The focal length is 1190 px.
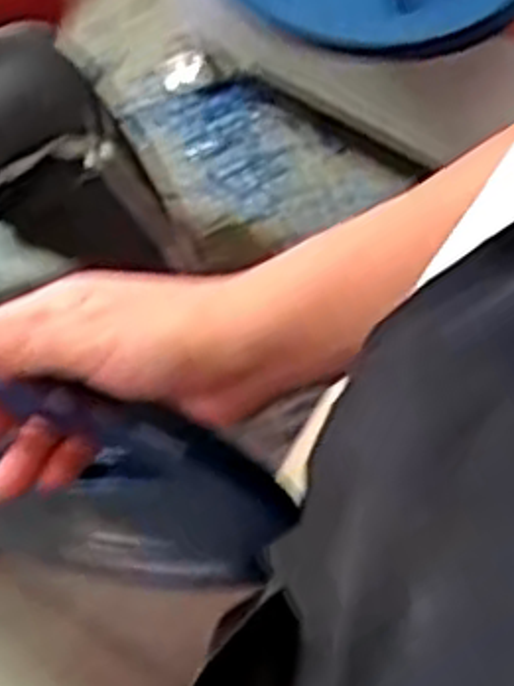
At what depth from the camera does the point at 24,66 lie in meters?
1.062

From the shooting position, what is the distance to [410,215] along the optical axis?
48.3cm

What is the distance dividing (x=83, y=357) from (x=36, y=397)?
0.171ft

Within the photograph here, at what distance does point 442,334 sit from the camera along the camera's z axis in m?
0.327

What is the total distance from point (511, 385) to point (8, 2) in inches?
37.08

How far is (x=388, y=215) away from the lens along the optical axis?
0.485m

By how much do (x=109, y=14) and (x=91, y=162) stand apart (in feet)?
1.602

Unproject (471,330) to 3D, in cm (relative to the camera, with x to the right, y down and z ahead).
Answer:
(5.8, -0.3, 31.7)

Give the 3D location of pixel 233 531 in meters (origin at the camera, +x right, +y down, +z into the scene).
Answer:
(-0.012, 0.101, 0.640)

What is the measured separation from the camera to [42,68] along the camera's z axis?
107.6 cm

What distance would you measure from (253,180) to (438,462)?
3.954 feet

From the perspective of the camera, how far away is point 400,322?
1.177ft

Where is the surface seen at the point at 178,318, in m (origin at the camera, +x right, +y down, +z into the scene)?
(-0.030, -0.010, 0.467)

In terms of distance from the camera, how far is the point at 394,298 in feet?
1.576

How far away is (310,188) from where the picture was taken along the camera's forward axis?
149.9 centimetres

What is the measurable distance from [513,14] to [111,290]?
612 millimetres

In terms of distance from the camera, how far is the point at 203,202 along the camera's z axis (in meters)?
1.532
